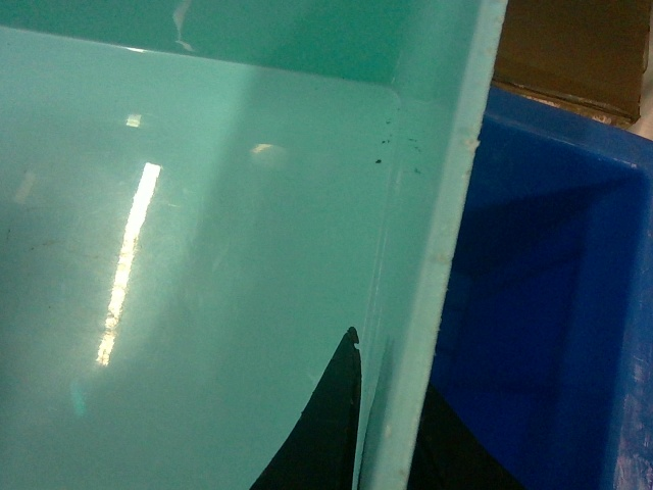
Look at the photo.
Question: Determine the additional camera distance of the spot at pixel (65,48) over the spot at pixel (341,386). In m, please. Number only.
Answer: 0.081

Question: Give me the depth of the spot at pixel (235,103). In m, please. Number only.
Answer: 0.156

Question: What's the distance between the spot at pixel (341,386) and the spot at pixel (65,48), in m? Number only.
Answer: 0.171

Question: Can you tell how much farther the camera is from the spot at pixel (95,458) than from the spot at pixel (428,430), in m? Number only.
Answer: 0.069

Question: Give the depth of the spot at pixel (633,145) relative to the camera. In m, please. Number only.
Answer: 0.155

Question: How far away from the viewer does the spot at pixel (380,225) sit, in m? Number only.
Answer: 0.150

